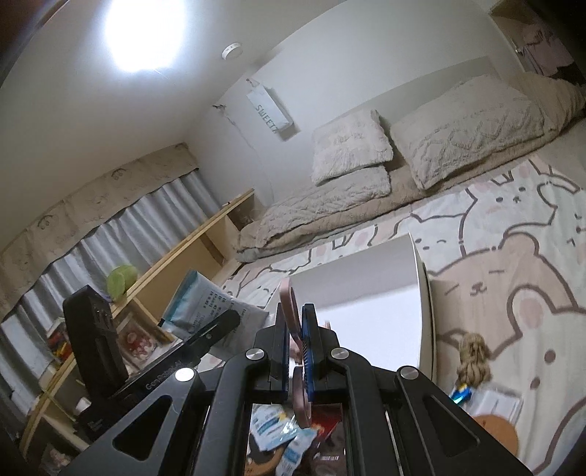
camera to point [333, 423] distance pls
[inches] 9.3 inches
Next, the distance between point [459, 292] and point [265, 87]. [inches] 51.3 inches
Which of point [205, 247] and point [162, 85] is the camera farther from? point [205, 247]
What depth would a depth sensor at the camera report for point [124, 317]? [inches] 27.2 inches
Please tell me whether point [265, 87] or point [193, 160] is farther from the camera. point [193, 160]
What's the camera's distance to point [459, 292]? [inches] 12.6 inches
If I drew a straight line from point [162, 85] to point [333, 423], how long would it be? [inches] 51.3 inches
